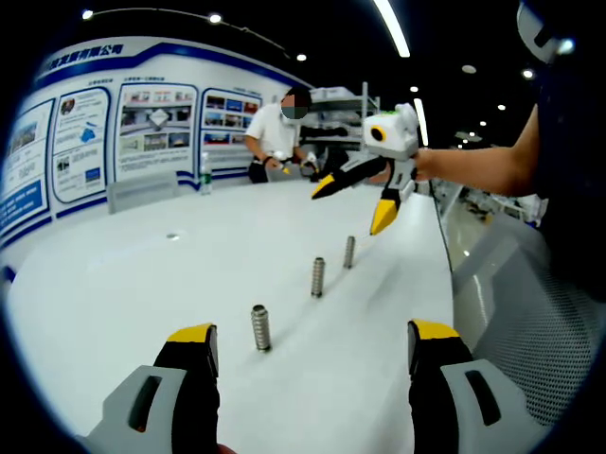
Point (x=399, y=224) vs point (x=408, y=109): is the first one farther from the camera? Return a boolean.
True

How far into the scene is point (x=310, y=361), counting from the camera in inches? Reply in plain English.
Approximately 6.6 inches.

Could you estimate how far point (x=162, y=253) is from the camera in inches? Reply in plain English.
13.2 inches.

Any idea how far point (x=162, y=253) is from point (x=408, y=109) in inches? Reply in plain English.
Somewhere around 20.1 inches.

